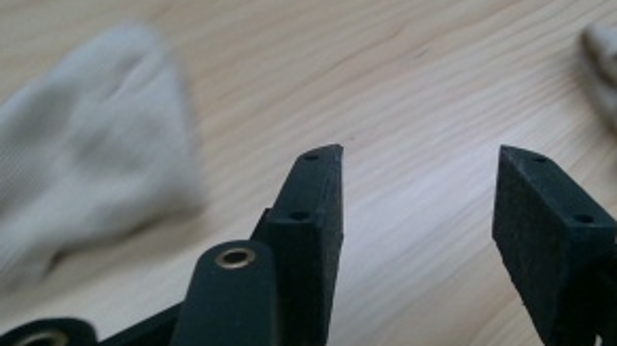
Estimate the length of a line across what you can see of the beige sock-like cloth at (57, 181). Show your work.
Real size ≈ 5.3 cm
Edge pixels: (18, 93), (85, 244)
Apparent size = √((85 − 18)² + (244 − 93)²) = 165 px
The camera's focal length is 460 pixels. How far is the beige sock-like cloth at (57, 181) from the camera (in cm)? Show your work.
Depth = focal length × real size / apparent size = 460 × 5.3 / 165 = 14.8 cm
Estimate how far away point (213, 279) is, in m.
0.063
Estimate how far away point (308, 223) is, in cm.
7.2
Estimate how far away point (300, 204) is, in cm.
7.7
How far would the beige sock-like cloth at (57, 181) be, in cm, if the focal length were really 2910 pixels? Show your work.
Depth = focal length × real size / apparent size = 2910 × 5.3 / 165 = 93.5 cm
